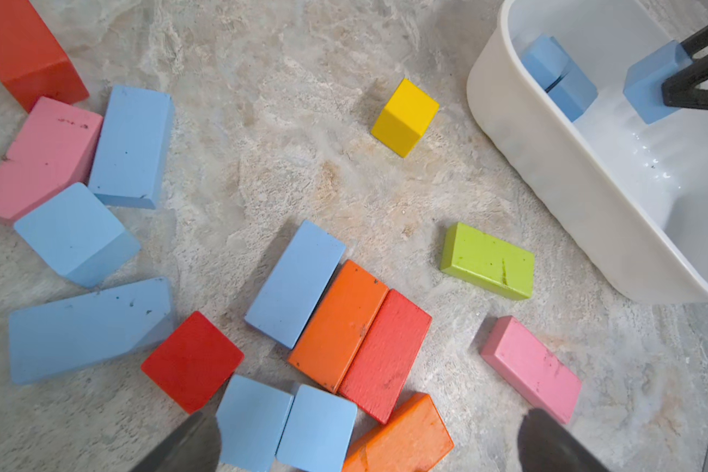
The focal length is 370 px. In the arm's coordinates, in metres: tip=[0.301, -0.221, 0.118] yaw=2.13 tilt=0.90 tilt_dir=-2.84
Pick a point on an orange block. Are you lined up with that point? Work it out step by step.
Orange block: pixel (337, 328)
Spot straight below the gripper: (321, 402)
Gap right in the picture ≈ 0.009 m
Gap up in the picture ≈ 0.032 m
Picture right, in the arm's axes = (cos(yaw), sin(yaw)) = (cos(2.13), sin(2.13)) = (-0.531, 0.848)
Picture up, in the arm's axes = (-sin(yaw), cos(yaw)) = (-0.848, -0.531)
Move = gap right · picture right + gap up · picture up = 0.009 · (-0.531, 0.848) + 0.032 · (-0.848, -0.531) = (-0.032, -0.009) m
Goal = tip + move = (0.301, -0.221) + (-0.032, -0.009) = (0.269, -0.230) m
Length of the move = √((-0.032)² + (-0.009)²) = 0.033 m
Lined up (within 0.02 m)? 0.033 ≥ 0.02, so no
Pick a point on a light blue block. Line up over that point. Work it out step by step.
Light blue block: pixel (65, 335)
Spot straight below the gripper: (321, 402)
Gap right in the picture ≈ -0.106 m
Gap up in the picture ≈ 0.026 m
Picture right, in the arm's axes = (cos(yaw), sin(yaw)) = (cos(2.13), sin(2.13)) = (-0.531, 0.848)
Picture up, in the arm's axes = (-sin(yaw), cos(yaw)) = (-0.848, -0.531)
Move = gap right · picture right + gap up · picture up = -0.106 · (-0.531, 0.848) + 0.026 · (-0.848, -0.531) = (0.034, -0.104) m
Goal = tip + move = (0.301, -0.221) + (0.034, -0.104) = (0.335, -0.325) m
Length of the move = √(0.034² + (-0.104)²) = 0.109 m
Lined up before moving (within 0.02 m)? 0.109 ≥ 0.02, so no
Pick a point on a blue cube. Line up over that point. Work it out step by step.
Blue cube: pixel (646, 76)
Spot straight below the gripper: (321, 402)
Gap right in the picture ≈ 0.196 m
Gap up in the picture ≈ 0.178 m
Picture right, in the arm's axes = (cos(yaw), sin(yaw)) = (cos(2.13), sin(2.13)) = (-0.531, 0.848)
Picture up, in the arm's axes = (-sin(yaw), cos(yaw)) = (-0.848, -0.531)
Move = gap right · picture right + gap up · picture up = 0.196 · (-0.531, 0.848) + 0.178 · (-0.848, -0.531) = (-0.255, 0.072) m
Goal = tip + move = (0.301, -0.221) + (-0.255, 0.072) = (0.046, -0.149) m
Length of the move = √((-0.255)² + 0.072²) = 0.265 m
Lined up before moving (within 0.02 m)? 0.265 ≥ 0.02, so no
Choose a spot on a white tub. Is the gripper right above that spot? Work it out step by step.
White tub: pixel (667, 194)
Spot straight below the gripper: (321, 402)
Gap right in the picture ≈ 0.310 m
Gap up in the picture ≈ 0.148 m
Picture right, in the arm's axes = (cos(yaw), sin(yaw)) = (cos(2.13), sin(2.13)) = (-0.531, 0.848)
Picture up, in the arm's axes = (-sin(yaw), cos(yaw)) = (-0.848, -0.531)
Move = gap right · picture right + gap up · picture up = 0.310 · (-0.531, 0.848) + 0.148 · (-0.848, -0.531) = (-0.290, 0.184) m
Goal = tip + move = (0.301, -0.221) + (-0.290, 0.184) = (0.011, -0.037) m
Length of the move = √((-0.290)² + 0.184²) = 0.343 m
Lined up (within 0.02 m)? 0.343 ≥ 0.02, so no
